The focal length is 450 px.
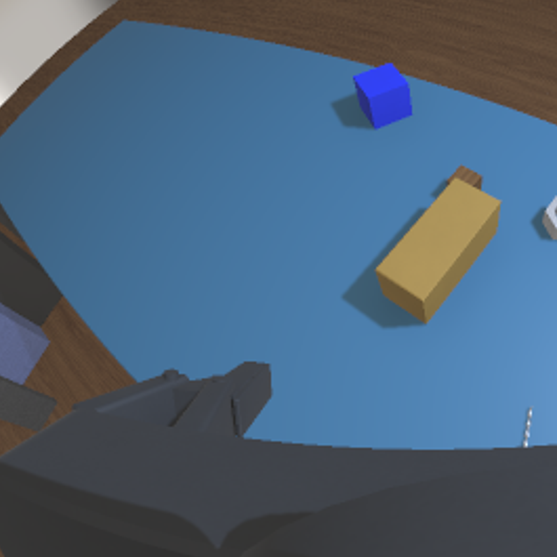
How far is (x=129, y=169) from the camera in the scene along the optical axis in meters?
0.624

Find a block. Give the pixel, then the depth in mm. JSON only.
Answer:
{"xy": [440, 249], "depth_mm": 344}

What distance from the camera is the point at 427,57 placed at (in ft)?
6.247

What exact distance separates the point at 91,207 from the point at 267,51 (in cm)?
36.5

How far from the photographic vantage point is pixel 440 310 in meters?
0.375

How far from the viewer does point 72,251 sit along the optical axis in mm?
586

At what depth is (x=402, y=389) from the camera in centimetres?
35.6

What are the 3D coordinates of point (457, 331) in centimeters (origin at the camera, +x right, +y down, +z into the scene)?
(15.3, 4.7, 36.1)

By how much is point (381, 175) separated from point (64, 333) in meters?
1.805

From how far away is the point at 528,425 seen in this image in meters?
0.301

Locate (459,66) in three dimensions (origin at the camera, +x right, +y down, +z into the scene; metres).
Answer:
(0.819, -1.015, 1.812)

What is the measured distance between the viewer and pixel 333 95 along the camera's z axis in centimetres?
55.3

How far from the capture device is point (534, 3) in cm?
189.9
